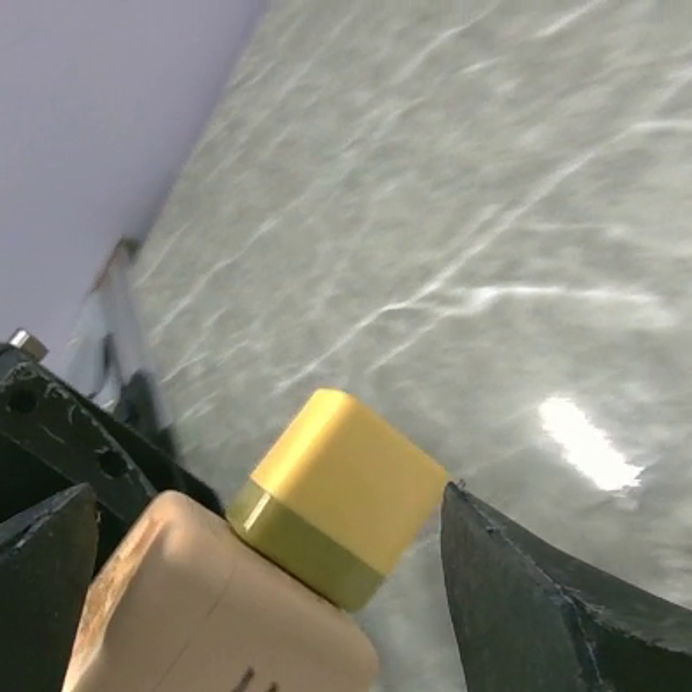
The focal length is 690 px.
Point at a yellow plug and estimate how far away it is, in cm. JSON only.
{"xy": [343, 492], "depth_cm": 16.7}
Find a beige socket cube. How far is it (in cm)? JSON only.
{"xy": [215, 684], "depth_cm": 14.2}
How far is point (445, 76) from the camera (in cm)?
38.3
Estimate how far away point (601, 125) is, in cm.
29.7
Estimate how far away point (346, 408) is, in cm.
17.1
